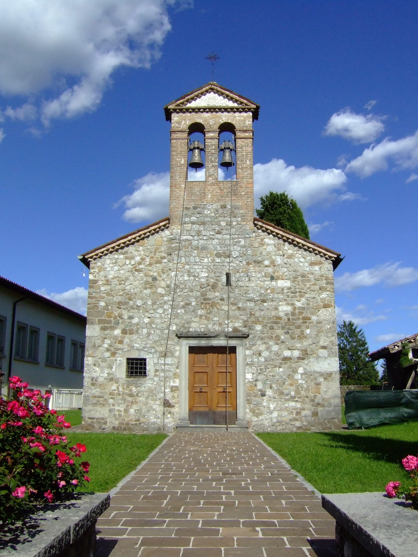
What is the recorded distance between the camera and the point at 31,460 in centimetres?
319

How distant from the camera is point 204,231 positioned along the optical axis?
14453 millimetres

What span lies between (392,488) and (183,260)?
36.2 ft

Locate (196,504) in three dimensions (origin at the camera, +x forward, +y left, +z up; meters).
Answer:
(5.53, 0.15, -2.69)

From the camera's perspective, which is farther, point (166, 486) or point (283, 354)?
point (283, 354)

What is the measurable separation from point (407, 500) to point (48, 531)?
254cm

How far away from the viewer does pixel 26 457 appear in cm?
310

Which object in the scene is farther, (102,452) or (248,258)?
(248,258)

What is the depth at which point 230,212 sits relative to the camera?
573 inches

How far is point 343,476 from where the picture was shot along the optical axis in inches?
269

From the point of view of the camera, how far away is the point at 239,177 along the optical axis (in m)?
14.7

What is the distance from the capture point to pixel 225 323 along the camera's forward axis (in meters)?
13.8

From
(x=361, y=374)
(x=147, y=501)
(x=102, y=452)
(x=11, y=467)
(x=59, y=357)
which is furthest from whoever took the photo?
(x=361, y=374)

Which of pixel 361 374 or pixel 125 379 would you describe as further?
pixel 361 374

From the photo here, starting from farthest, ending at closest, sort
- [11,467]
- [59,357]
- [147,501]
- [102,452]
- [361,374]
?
[361,374], [59,357], [102,452], [147,501], [11,467]

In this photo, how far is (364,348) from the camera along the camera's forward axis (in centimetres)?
6162

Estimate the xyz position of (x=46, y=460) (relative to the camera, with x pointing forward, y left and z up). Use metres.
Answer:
(3.35, 1.17, -1.31)

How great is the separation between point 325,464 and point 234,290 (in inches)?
273

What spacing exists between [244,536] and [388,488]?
1539 mm

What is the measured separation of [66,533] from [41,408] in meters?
0.98

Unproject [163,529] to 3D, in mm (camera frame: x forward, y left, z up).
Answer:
(4641, 450, -2495)

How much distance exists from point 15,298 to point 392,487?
18761 mm

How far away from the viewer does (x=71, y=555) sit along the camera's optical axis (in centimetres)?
325
